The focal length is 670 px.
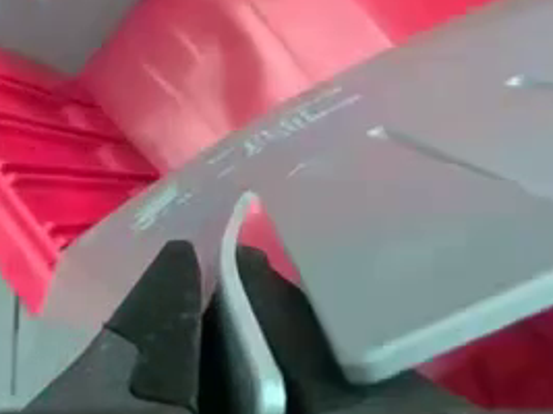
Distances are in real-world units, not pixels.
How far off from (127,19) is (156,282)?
352mm

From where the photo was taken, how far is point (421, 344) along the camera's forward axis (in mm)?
69

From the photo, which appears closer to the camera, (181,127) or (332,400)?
(332,400)

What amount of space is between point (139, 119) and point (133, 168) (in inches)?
2.15

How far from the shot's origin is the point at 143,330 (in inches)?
2.90

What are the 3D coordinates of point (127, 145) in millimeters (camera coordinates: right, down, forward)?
(-90, -36, 392)

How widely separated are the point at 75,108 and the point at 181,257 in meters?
0.287

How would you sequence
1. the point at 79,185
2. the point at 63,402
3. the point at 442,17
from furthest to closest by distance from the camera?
the point at 442,17, the point at 79,185, the point at 63,402

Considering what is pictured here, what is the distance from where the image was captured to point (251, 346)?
7.4cm

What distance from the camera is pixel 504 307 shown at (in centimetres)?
7.2

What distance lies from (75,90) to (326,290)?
1.119 ft

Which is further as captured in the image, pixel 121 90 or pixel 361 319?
pixel 121 90

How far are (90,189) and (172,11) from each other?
163mm

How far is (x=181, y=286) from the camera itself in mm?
87

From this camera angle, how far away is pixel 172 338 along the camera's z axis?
2.84 inches

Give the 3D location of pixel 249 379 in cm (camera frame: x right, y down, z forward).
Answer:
(-0.3, 1.8, 7.0)

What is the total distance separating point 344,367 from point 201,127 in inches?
13.73

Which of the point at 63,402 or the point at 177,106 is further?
the point at 177,106

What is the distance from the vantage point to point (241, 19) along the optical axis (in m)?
0.405

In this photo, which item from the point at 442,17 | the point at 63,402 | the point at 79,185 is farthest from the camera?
the point at 442,17

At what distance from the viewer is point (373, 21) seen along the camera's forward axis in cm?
39.6

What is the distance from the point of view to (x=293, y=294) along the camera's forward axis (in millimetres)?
87

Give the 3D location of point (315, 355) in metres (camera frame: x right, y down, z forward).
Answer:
(0.004, 0.015, 0.072)
